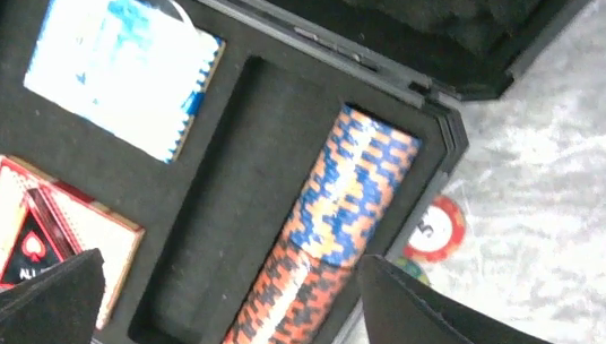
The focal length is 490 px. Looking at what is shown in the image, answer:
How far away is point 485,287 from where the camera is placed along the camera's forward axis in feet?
0.948

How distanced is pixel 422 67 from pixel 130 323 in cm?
20.3

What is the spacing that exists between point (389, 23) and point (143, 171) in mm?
140

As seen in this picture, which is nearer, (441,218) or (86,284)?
(86,284)

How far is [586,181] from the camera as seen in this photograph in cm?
27.3

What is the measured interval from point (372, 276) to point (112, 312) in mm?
188

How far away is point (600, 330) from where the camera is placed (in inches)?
11.13

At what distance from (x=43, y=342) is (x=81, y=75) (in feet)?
0.559

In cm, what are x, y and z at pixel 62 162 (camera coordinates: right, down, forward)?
(-13.2, -0.6, 25.7)

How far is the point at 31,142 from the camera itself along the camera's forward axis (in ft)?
0.849

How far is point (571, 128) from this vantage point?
27.0 cm

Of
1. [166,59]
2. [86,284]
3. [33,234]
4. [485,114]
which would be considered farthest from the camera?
[485,114]

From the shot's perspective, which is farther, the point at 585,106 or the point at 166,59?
the point at 585,106

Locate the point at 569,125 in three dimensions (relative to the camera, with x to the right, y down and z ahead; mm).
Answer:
(136, -24, 270)

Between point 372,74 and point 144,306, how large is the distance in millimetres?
179

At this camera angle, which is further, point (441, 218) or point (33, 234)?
point (441, 218)

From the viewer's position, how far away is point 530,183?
277mm

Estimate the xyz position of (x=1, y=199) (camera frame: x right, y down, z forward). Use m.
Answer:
(-0.170, 0.015, 0.258)

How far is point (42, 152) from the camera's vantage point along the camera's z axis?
0.258 meters

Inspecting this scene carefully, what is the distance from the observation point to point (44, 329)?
0.100 meters

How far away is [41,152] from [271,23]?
14.5cm

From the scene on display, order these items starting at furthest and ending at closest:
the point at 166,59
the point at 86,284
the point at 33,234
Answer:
the point at 33,234 → the point at 166,59 → the point at 86,284

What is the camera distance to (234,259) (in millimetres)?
274
